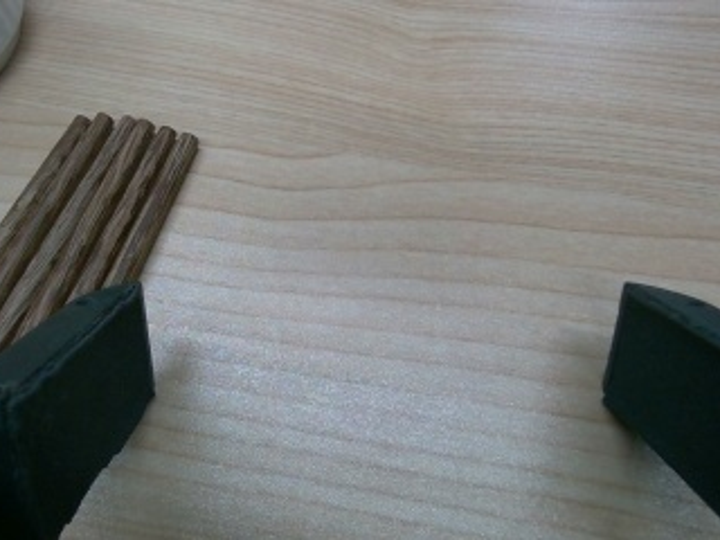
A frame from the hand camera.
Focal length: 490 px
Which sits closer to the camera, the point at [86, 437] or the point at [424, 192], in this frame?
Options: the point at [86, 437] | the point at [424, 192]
the point at [86, 437]
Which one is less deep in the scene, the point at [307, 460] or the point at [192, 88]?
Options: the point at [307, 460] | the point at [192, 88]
the point at [307, 460]
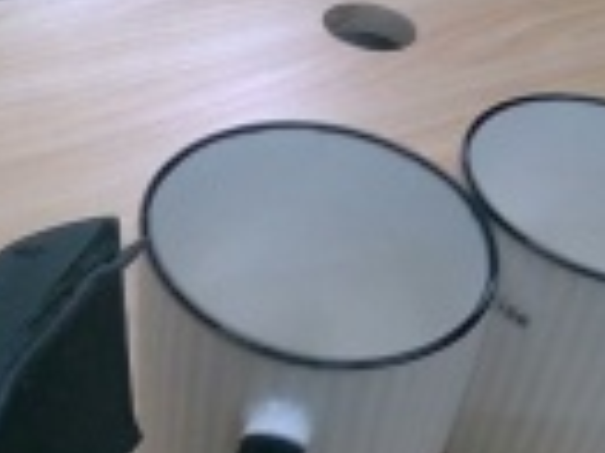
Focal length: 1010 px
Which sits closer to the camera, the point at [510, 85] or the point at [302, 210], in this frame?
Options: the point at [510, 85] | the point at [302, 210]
the point at [302, 210]
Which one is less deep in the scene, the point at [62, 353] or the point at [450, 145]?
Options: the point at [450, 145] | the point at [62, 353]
the point at [62, 353]
